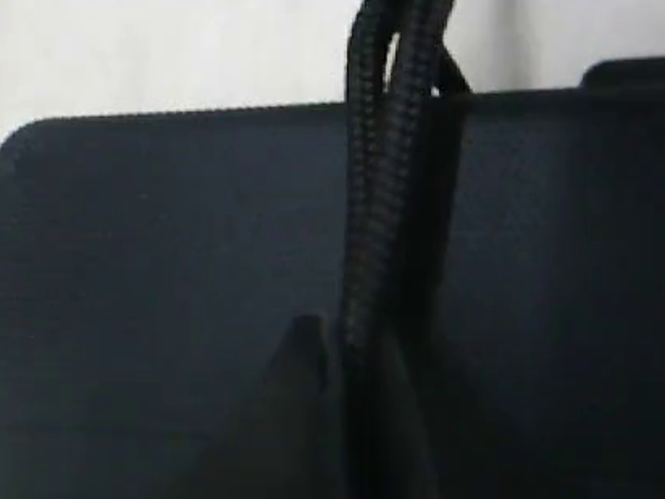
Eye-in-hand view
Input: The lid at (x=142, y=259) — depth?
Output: The camera is 15cm from the lid at (x=142, y=259).
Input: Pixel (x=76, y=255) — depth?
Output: The camera is 15cm from pixel (x=76, y=255).
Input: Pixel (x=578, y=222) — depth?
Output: The camera is 12cm from pixel (x=578, y=222).
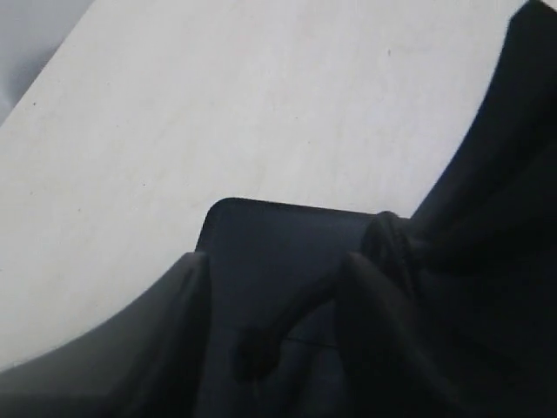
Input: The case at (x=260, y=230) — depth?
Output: The camera is 20cm from the case at (x=260, y=230).
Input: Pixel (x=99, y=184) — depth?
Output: The camera is 32cm from pixel (x=99, y=184).
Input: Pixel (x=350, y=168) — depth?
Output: The camera is 28cm from pixel (x=350, y=168).
